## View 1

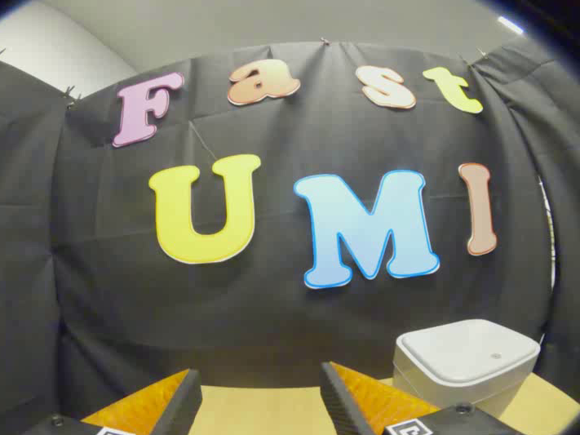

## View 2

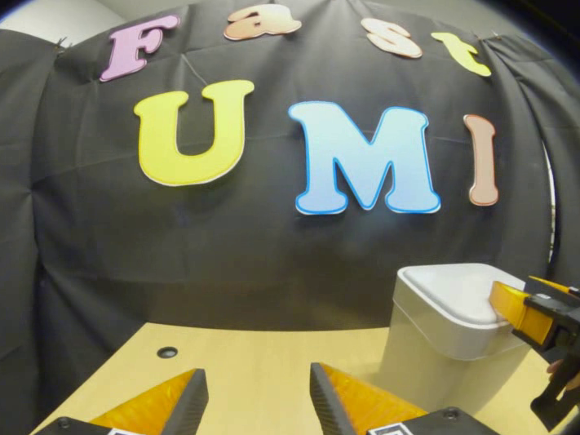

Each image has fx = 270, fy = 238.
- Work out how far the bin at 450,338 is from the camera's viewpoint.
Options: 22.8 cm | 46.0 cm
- 22.8 cm
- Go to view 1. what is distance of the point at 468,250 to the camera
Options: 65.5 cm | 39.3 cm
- 65.5 cm
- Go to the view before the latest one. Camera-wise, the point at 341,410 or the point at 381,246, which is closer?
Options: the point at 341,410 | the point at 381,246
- the point at 341,410
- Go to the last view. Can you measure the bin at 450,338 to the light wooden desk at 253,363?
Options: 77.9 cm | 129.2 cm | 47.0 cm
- 47.0 cm
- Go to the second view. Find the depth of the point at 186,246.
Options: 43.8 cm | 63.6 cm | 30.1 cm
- 63.6 cm
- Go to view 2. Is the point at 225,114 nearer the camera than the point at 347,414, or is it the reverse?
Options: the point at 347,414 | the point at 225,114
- the point at 347,414
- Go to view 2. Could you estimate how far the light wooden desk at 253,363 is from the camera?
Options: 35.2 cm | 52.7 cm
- 52.7 cm
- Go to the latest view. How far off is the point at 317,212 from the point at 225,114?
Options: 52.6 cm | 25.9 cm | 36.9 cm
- 36.9 cm
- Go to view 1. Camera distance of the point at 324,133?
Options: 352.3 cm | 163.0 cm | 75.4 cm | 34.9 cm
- 75.4 cm
